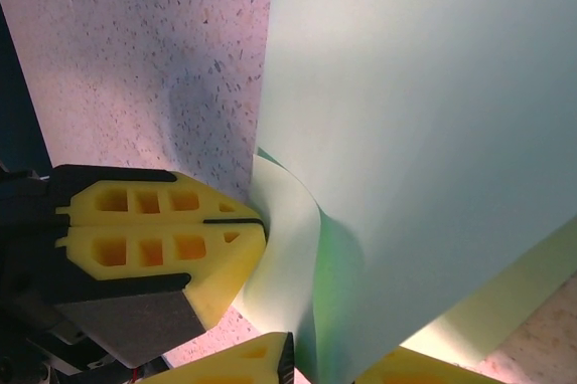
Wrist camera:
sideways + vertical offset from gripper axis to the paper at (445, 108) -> right 0.026 metres, then up 0.054 metres
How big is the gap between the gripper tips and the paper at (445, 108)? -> 0.062 metres
